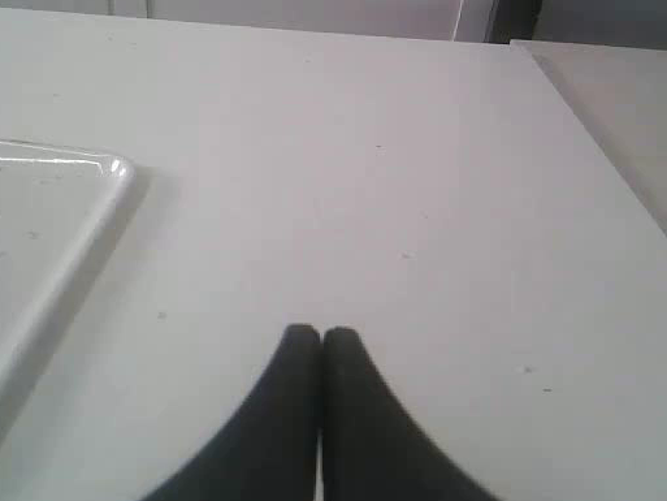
- The surface at [411, 108] closer than 90 centimeters to the lens?
- yep
- When you look at this photo, can you tell me which of the two, the surface at [79, 414] or the surface at [652, 285], is positioned farther away from the camera that took it?
- the surface at [652, 285]
- If you measured from the camera, would the surface at [611, 180] or the surface at [665, 354] be closer?
- the surface at [665, 354]
- How far does the surface at [349, 322] lie from the point of view of this shot in cm?
- 35.5 centimeters
- Estimate the real-world distance between the surface at [349, 322] and the surface at [79, 414]. Use cm.
- 14.0 centimeters
- Is the surface at [247, 378] less than 20 centimeters away from where the picture was taken?
- nope
- Between the surface at [247, 378] and the surface at [611, 180], how far is it in cm?
- 32.9 centimeters
